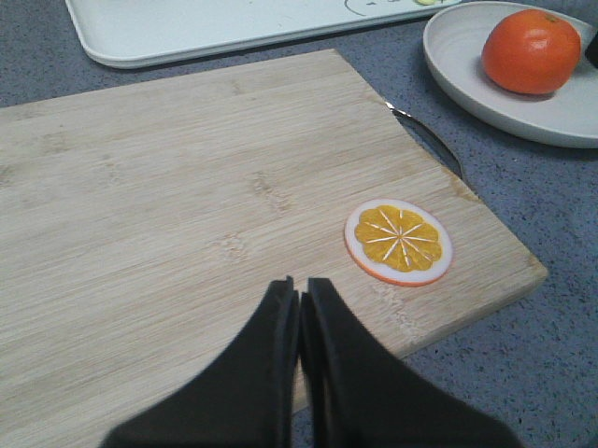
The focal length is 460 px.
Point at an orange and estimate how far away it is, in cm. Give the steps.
Pixel: (533, 50)
Opposite edges: (491, 32), (571, 72)
Apparent size = sqrt((571 - 491)**2 + (72 - 32)**2) = 89 px
Actual size ~ 6.8 cm
Depth = focal length * actual size / apparent size = 460 * 6.8 / 89 = 35.1 cm
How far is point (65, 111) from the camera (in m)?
0.298
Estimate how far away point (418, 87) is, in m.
0.387
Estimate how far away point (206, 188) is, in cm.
26.6
